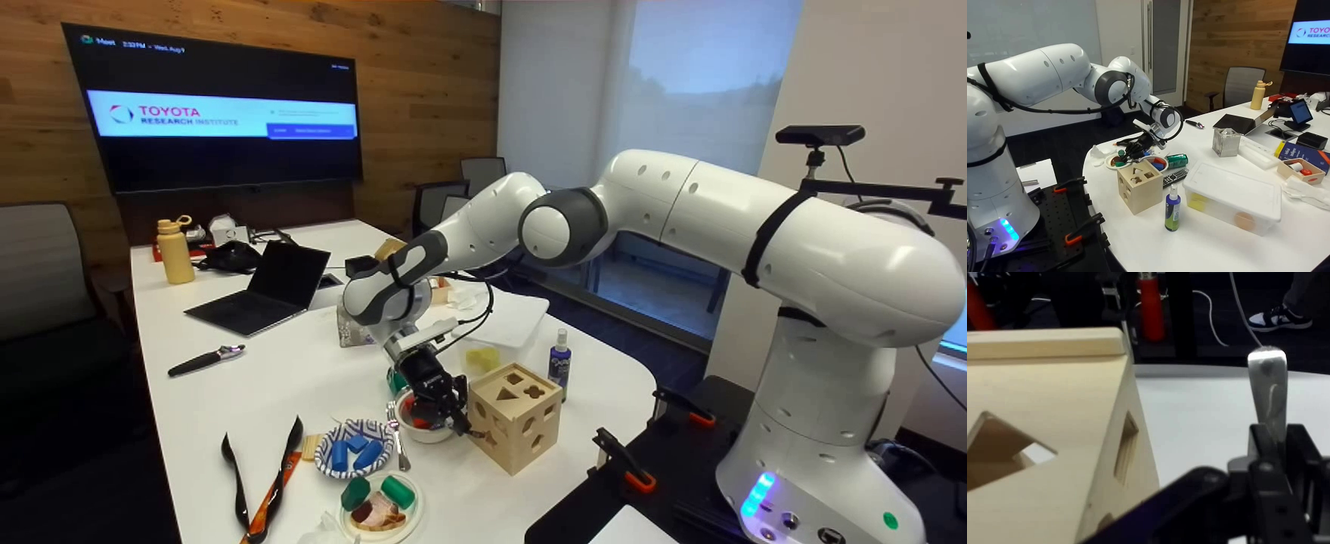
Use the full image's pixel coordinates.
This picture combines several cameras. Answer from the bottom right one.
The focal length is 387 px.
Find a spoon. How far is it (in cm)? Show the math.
Location: (1268, 375)
Edges: (1254, 402), (1286, 399)
Apparent size = sqrt((1286 - 1254)^2 + (402 - 399)^2) = 32 px
Actual size ≈ 1.5 cm
Distance from the camera = focal length * actual size / apparent size = 387 * 1.5 / 32 = 18.1 cm
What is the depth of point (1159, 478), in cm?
30.1
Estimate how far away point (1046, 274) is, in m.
0.42
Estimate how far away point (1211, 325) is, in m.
1.82
